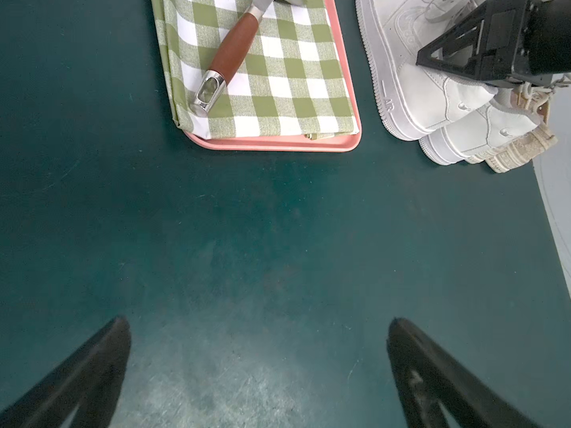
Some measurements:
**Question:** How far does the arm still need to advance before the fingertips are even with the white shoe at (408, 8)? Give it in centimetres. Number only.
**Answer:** 33

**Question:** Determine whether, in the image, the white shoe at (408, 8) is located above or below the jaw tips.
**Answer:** Above.

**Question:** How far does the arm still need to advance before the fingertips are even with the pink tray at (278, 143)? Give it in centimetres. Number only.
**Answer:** 20

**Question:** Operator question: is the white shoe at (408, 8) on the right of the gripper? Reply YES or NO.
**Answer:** YES.

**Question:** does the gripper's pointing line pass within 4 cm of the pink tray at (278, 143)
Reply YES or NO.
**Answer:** YES.

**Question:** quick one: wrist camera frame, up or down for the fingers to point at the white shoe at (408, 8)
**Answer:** up

